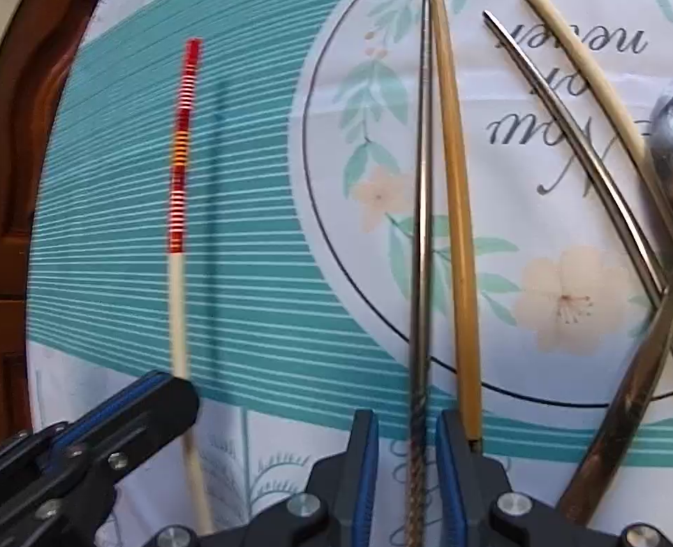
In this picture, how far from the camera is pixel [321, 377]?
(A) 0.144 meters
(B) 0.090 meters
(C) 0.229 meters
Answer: (A) 0.144 meters
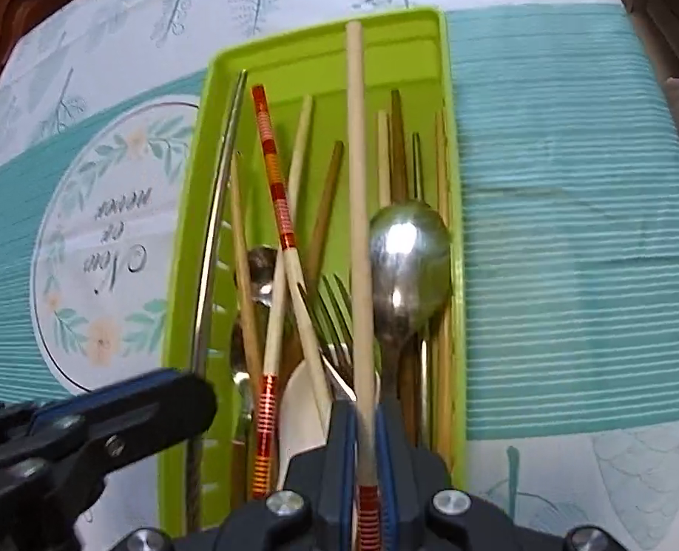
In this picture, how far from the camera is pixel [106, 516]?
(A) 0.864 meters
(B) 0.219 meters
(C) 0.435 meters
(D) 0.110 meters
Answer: (B) 0.219 meters
